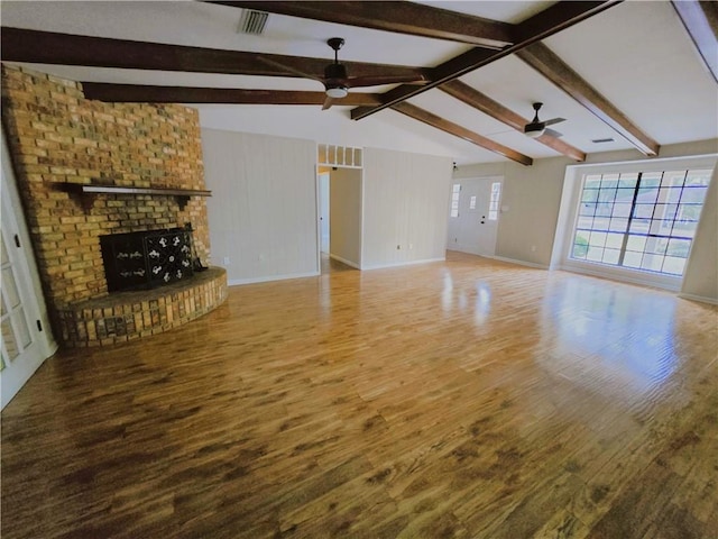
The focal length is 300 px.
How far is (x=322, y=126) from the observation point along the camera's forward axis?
17.3 feet

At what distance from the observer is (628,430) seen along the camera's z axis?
2.02 metres

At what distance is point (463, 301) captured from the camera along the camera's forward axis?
14.8 ft

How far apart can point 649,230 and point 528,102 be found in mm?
3744

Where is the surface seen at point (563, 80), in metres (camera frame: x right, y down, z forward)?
(2.22, -2.05, 3.27)

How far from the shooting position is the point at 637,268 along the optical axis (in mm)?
5805

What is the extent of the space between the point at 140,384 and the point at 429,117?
17.7 ft

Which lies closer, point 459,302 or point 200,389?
point 200,389

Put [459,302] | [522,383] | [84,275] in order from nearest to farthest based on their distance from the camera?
1. [522,383]
2. [84,275]
3. [459,302]

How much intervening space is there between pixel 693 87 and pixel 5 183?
21.8 feet

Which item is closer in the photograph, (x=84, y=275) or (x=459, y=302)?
(x=84, y=275)

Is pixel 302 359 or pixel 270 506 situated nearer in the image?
pixel 270 506

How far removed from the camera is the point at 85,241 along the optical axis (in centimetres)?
308

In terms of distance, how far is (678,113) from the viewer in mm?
3914

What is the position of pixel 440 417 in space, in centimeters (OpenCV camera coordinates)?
(57, 103, 211)

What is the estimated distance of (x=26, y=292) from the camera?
102 inches

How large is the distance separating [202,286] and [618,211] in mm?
7593

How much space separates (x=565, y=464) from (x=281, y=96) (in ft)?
15.2

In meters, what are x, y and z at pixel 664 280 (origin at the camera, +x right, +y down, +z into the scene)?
(5.49, 0.19, 5.43)

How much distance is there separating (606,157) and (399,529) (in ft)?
23.5

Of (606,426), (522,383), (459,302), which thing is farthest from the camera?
(459,302)

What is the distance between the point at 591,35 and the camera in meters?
2.74

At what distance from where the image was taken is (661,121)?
4195 millimetres
